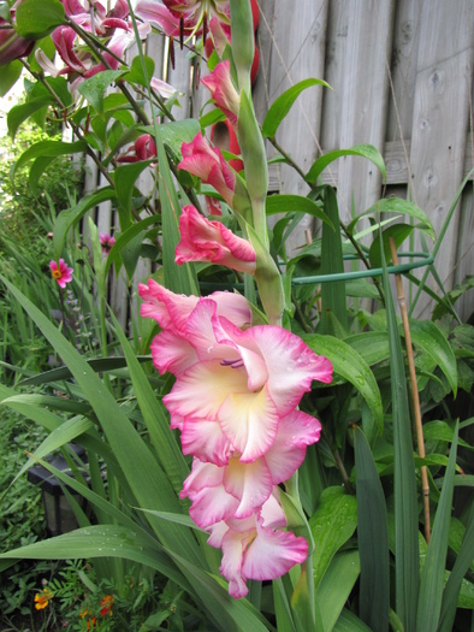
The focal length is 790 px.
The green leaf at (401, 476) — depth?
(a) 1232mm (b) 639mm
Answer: b
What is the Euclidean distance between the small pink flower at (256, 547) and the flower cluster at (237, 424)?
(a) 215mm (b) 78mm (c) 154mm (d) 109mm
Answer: b
